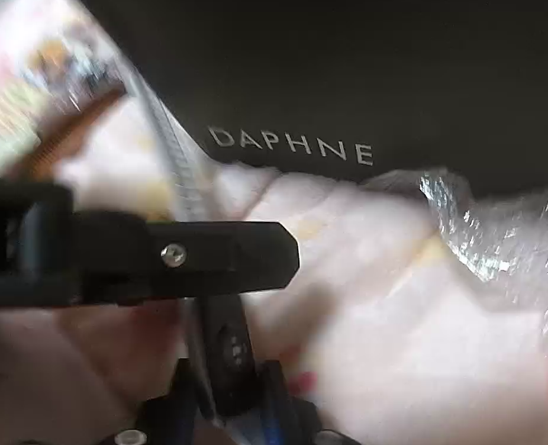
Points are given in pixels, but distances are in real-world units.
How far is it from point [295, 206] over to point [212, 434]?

8.9cm

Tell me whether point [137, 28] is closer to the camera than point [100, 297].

no

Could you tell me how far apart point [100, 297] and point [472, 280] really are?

10.3cm

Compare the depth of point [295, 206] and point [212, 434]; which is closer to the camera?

point [212, 434]

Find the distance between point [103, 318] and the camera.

13.9cm

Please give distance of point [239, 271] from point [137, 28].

7.4cm

